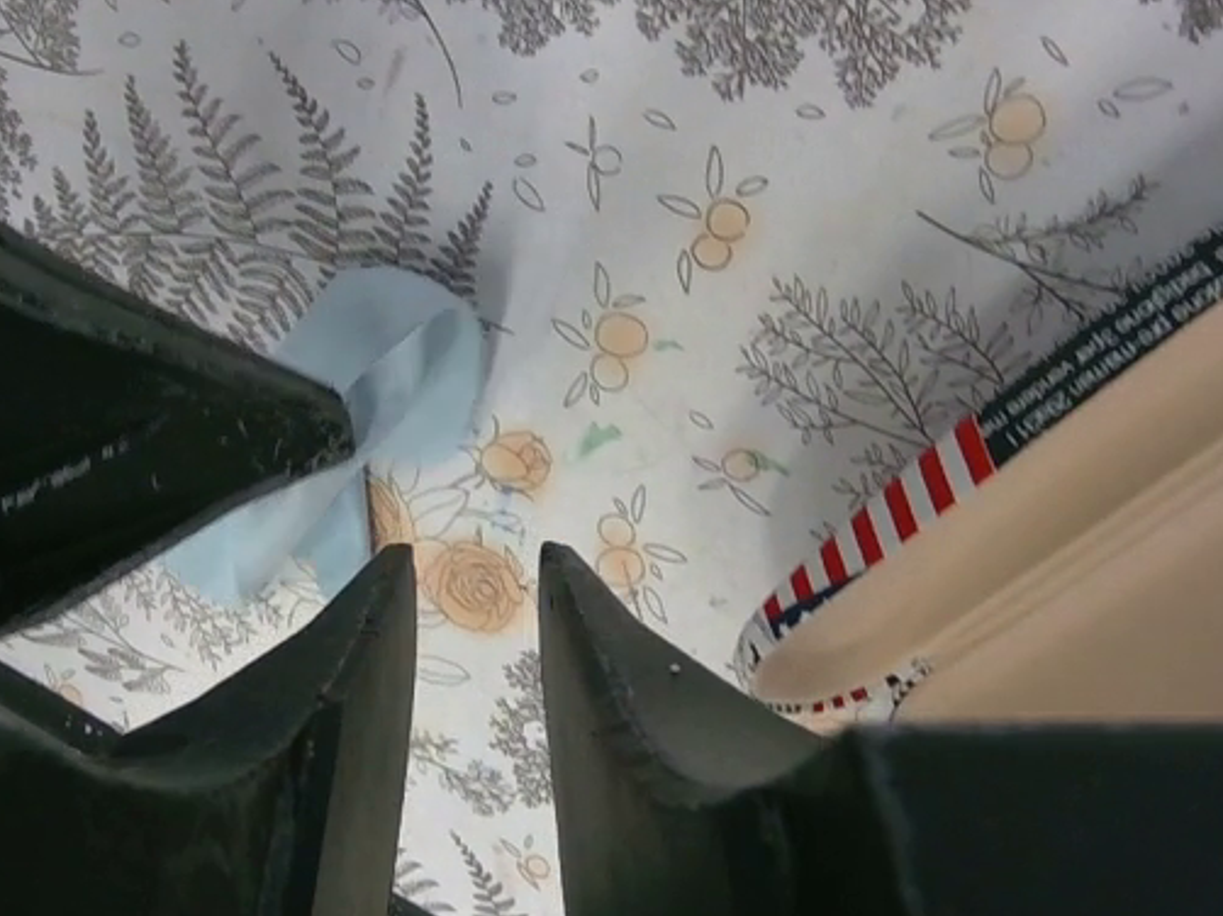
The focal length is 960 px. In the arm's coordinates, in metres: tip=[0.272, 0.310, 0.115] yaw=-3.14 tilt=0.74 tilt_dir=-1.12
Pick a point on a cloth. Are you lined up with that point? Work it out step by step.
Cloth: at (773, 147)
Going straight down, the gripper lands at: (626, 444)
Gap right in the picture ≈ 0.033 m
Gap up in the picture ≈ 0.071 m
Picture right, in the arm's axes = (cos(yaw), sin(yaw)) = (cos(-3.14), sin(-3.14)) = (-1.000, -0.002)
Picture up, in the arm's axes = (-sin(yaw), cos(yaw)) = (0.002, -1.000)
Move = gap right · picture right + gap up · picture up = 0.033 · (-1.000, -0.002) + 0.071 · (0.002, -1.000) = (-0.033, -0.071) m
Goal = tip + move = (0.272, 0.310) + (-0.033, -0.071) = (0.239, 0.239) m
Distance to move = √((-0.033)² + (-0.071)²) = 0.078 m
Lined up (within 0.02 m)? 0.078 ≥ 0.02, so no
